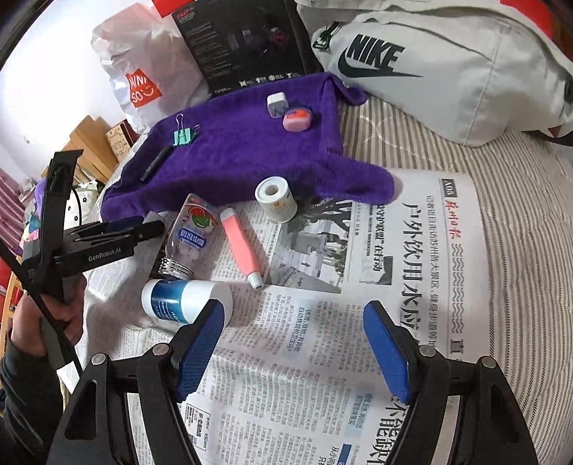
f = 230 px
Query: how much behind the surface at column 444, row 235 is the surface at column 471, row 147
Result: 0.043m
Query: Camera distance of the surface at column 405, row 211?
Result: 0.171m
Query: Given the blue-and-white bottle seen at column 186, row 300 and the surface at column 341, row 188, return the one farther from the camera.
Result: The surface at column 341, row 188
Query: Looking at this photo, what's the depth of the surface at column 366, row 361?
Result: 0.123m
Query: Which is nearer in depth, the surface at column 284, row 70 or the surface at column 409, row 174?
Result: The surface at column 409, row 174
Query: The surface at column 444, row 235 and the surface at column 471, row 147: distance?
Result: 0.145m
